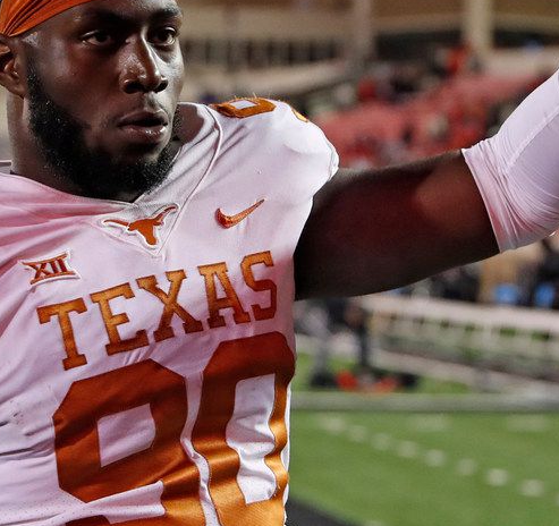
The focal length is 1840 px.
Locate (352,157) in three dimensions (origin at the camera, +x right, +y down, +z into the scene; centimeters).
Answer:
(178, -259, 4511)

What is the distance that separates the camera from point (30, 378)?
7.16 ft

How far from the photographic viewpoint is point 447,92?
54.4m

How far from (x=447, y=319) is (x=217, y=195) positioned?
23221mm

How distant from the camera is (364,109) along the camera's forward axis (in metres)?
57.0

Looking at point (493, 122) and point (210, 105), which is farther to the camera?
point (493, 122)

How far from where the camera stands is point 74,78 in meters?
2.28

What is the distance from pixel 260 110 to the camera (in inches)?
98.7

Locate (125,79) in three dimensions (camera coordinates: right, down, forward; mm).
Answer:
(-189, -225, 2260)

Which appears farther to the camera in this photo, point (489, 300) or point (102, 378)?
point (489, 300)

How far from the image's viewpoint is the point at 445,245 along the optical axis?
237cm

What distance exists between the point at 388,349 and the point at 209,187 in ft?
76.3

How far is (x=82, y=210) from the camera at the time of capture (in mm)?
2285

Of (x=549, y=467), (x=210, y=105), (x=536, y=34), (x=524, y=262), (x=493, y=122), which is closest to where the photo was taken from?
(x=210, y=105)

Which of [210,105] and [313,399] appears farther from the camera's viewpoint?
[313,399]

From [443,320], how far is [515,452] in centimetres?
1134

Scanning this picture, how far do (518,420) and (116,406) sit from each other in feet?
49.6

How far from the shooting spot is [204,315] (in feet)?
7.34

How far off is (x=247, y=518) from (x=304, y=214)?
41cm

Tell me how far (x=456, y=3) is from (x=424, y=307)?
4001 cm

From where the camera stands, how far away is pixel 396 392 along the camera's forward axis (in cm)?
1976

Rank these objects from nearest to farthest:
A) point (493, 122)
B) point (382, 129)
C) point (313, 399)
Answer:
point (313, 399), point (493, 122), point (382, 129)

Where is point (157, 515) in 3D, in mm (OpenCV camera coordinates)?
(-145, 299, 2177)
